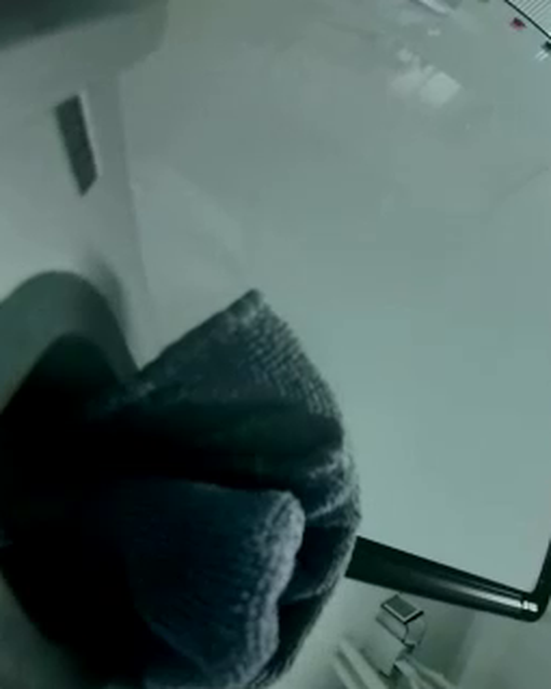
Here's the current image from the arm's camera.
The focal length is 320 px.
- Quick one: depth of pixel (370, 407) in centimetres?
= 15
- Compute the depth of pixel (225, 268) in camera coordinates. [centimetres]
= 16
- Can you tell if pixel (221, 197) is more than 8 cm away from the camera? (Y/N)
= Y
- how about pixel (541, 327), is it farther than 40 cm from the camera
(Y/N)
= N
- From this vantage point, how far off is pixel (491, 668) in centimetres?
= 114
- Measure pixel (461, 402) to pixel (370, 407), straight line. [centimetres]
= 6
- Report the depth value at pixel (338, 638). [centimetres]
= 167
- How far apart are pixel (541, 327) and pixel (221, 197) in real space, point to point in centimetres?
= 21
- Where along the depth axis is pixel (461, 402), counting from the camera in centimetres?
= 16
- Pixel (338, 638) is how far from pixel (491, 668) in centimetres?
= 120
